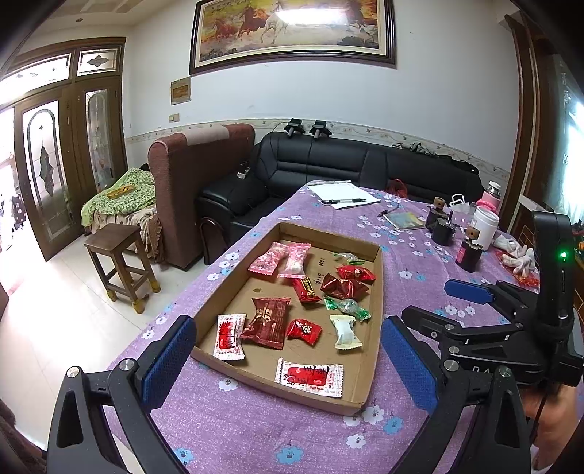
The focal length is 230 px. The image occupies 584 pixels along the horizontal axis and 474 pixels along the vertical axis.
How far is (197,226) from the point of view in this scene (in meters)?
1.44

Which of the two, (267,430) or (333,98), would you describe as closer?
(267,430)

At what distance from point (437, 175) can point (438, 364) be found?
1.69 meters

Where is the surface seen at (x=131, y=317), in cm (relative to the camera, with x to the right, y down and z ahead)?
(-98.0, 41.4, 110.8)

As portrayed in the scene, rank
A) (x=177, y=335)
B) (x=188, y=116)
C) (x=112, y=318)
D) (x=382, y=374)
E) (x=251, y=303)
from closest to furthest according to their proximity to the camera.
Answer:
1. (x=177, y=335)
2. (x=382, y=374)
3. (x=251, y=303)
4. (x=112, y=318)
5. (x=188, y=116)

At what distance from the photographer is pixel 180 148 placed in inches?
41.98

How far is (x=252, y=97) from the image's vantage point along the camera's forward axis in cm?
161.4

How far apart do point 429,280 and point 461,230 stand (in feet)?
1.14

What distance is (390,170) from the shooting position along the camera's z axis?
137.1 centimetres

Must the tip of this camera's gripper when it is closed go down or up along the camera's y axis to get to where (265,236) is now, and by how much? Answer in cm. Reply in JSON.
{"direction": "up", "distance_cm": 6.1}

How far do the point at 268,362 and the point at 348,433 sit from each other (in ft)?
0.40

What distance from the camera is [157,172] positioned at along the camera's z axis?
1.09 meters

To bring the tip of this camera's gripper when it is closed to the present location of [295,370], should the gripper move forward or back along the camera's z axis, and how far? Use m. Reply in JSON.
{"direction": "forward", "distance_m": 0.085}

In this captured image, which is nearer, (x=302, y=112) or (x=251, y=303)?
(x=251, y=303)

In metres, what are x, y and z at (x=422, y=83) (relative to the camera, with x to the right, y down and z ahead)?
(1.028, -1.292, 1.126)

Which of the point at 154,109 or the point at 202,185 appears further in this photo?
the point at 154,109

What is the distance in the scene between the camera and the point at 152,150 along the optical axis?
1.02m

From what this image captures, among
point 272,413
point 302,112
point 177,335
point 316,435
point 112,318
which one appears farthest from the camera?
point 302,112

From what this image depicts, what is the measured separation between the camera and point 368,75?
1246 mm

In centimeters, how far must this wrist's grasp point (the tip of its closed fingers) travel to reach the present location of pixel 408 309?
10.1

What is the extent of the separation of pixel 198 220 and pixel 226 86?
1341mm

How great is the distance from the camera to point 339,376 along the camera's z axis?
8.37 inches

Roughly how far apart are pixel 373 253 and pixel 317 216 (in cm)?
20.0

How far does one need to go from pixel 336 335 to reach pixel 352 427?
123 mm

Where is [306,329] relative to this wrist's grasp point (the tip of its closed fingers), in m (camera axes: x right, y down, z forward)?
(0.021, 0.059, 0.128)

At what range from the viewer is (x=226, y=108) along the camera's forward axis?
1734 mm

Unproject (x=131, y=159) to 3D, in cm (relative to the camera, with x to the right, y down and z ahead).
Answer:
(-224.5, -131.3, 242.6)
